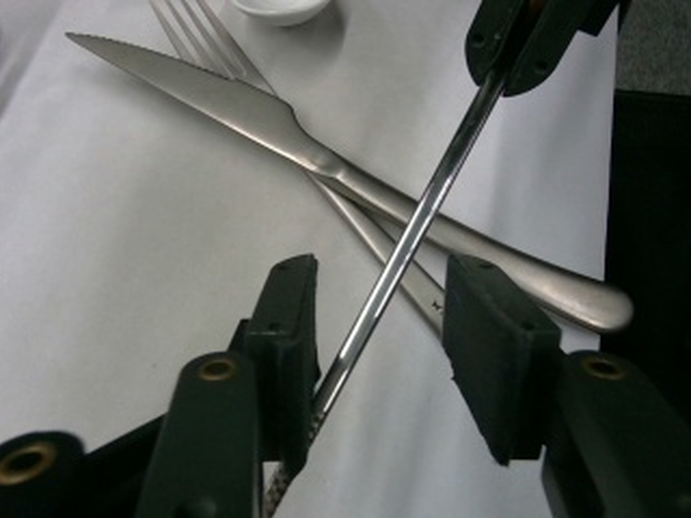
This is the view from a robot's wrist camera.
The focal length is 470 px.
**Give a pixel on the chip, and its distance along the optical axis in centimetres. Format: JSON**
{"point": null, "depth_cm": null}

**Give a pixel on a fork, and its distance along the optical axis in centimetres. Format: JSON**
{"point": [210, 42], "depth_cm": 19.9}

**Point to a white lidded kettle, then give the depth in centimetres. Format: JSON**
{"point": null, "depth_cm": null}

